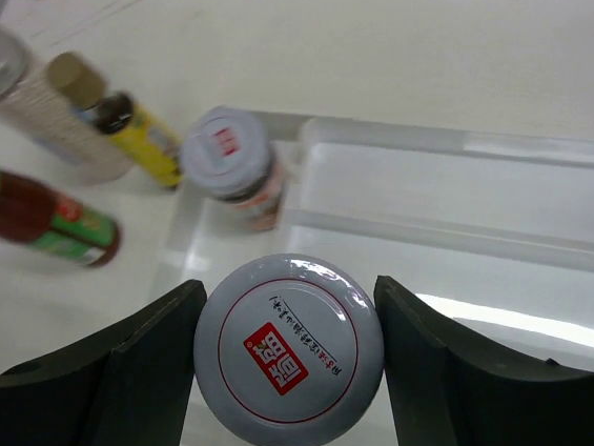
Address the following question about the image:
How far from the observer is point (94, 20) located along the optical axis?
1.673ft

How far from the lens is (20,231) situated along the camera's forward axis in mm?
303

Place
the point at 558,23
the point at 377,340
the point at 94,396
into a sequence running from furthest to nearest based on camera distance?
1. the point at 558,23
2. the point at 377,340
3. the point at 94,396

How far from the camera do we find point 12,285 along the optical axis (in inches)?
16.19

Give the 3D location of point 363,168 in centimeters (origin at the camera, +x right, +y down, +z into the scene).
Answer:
(5.7, -4.6, 35.4)

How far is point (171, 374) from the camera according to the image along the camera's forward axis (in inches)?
4.35

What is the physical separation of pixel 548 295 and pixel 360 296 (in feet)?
0.75

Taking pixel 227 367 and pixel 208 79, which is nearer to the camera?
pixel 227 367

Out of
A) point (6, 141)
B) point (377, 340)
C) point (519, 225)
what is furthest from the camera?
point (6, 141)

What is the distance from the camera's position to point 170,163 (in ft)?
1.18

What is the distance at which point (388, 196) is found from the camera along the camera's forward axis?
1.118ft

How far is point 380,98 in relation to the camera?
14.86 inches

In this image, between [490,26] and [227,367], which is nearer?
[227,367]

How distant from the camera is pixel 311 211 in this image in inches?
13.85

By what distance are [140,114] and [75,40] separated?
0.28 meters

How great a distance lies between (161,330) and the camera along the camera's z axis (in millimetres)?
104

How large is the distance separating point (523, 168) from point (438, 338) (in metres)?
0.29

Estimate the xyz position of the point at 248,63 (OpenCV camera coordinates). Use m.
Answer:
(-0.050, -0.163, 0.428)

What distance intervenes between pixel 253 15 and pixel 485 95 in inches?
10.06

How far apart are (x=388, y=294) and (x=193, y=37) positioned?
427mm

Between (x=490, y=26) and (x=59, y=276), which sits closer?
(x=490, y=26)

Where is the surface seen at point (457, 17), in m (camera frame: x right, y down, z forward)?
(0.151, -0.192, 0.386)

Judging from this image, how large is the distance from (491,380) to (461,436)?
0.056ft
